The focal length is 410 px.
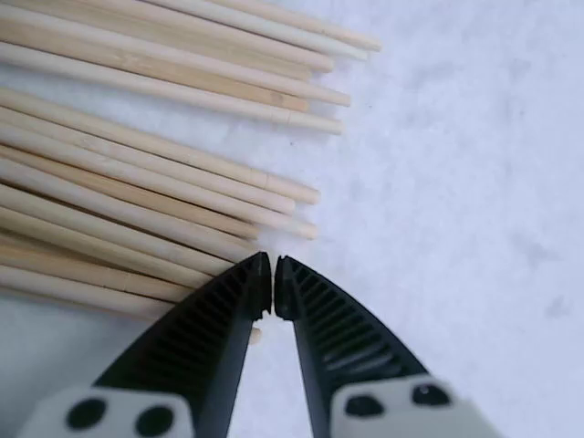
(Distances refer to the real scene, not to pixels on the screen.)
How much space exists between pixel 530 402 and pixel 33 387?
20.5 centimetres

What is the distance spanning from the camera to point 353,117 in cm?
17.6

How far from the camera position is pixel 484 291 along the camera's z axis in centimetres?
18.6

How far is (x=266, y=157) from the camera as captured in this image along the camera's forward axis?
0.16 m

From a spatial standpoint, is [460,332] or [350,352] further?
[460,332]

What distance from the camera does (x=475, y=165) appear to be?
0.616 feet

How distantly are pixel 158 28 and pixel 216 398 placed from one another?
0.432 feet

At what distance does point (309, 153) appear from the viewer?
0.17 metres

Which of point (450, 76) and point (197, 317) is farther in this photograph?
point (450, 76)

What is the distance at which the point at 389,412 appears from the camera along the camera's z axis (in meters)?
0.08

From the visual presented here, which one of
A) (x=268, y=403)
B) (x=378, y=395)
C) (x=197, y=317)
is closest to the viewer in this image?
(x=378, y=395)

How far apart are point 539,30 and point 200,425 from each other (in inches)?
8.97

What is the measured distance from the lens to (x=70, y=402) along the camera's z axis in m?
0.08

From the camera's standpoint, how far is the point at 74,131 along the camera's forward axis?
14.2cm

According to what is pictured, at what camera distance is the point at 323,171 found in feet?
0.56

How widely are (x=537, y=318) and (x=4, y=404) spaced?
21.8 centimetres

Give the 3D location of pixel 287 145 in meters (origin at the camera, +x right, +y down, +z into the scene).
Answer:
(-0.005, -0.030, 0.168)

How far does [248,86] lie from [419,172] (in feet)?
0.27

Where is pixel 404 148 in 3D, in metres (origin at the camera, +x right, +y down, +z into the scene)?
(0.046, -0.031, 0.181)

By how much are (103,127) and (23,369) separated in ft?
0.28

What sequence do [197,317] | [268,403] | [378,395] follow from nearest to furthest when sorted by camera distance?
[378,395] < [197,317] < [268,403]

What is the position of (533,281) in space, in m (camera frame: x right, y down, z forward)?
(0.109, 0.029, 0.193)

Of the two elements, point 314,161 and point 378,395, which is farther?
point 314,161
